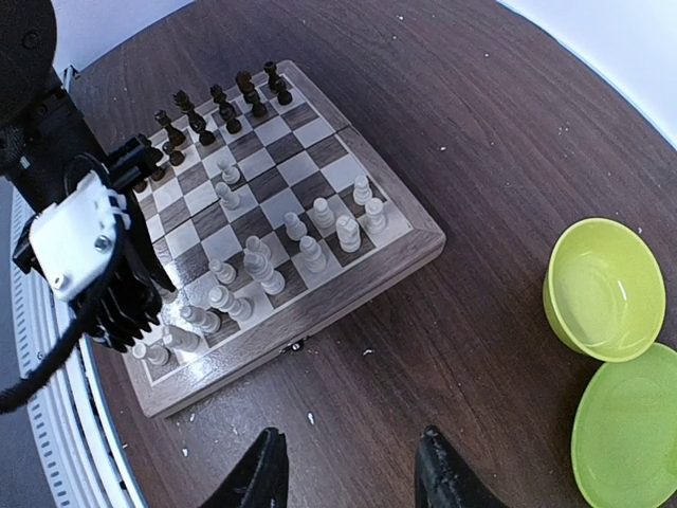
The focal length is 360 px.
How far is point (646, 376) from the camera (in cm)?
22.1
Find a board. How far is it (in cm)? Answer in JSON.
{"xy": [299, 153], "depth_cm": 32.1}
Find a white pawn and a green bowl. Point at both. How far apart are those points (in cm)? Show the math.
White pawn: pixel (238, 307), depth ~ 26.4 cm
Green bowl: pixel (603, 286), depth ~ 25.4 cm
Offset across the image ~ 30.5 cm
Depth offset = 26.4 - 25.4 = 1.0 cm
Distance = sqrt(offset across the image**2 + depth offset**2) = sqrt(30.5**2 + 1.0**2) = 30.5 cm
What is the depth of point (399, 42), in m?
0.411
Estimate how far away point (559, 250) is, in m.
0.237
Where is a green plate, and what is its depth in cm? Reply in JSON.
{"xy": [624, 439], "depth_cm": 20.7}
